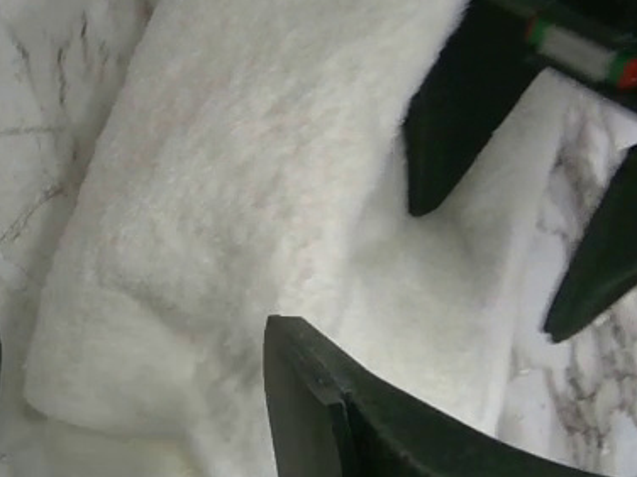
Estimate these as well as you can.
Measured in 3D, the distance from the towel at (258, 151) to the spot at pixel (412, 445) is 0.102 m.
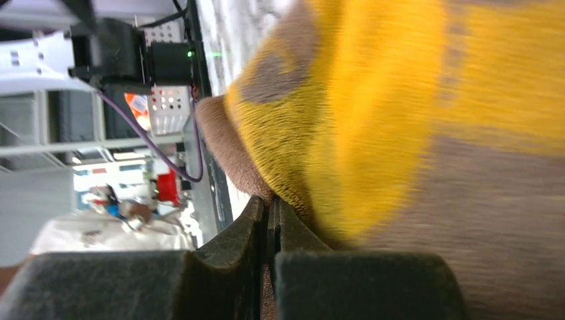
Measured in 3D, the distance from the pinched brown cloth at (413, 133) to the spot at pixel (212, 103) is 0.102 m.
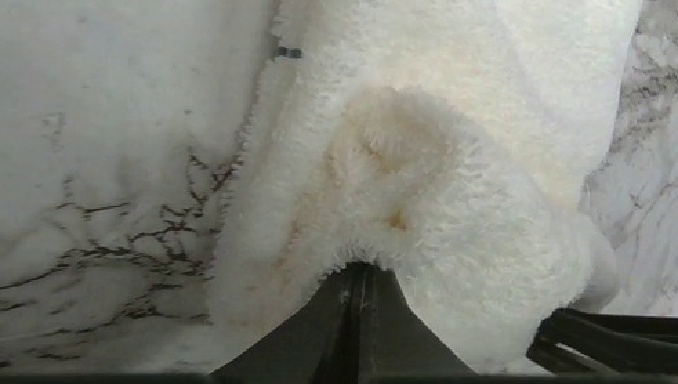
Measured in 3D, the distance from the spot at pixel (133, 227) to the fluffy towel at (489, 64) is 0.098 m.
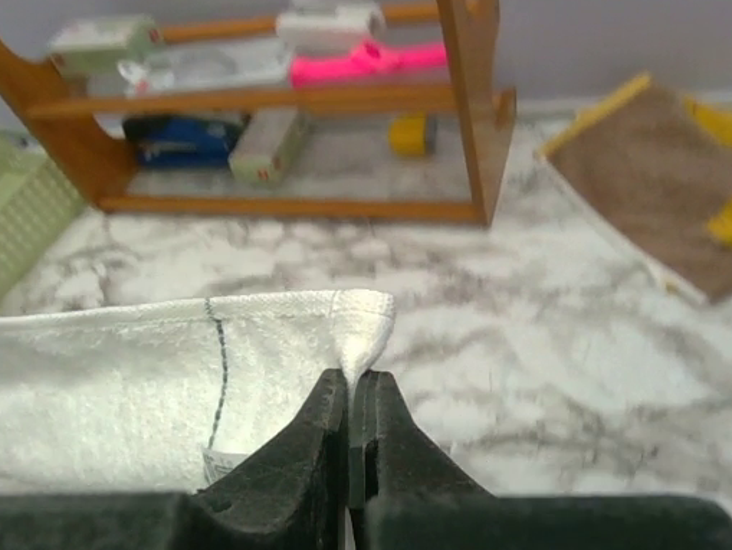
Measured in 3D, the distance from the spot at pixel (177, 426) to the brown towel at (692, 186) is 0.504 m.
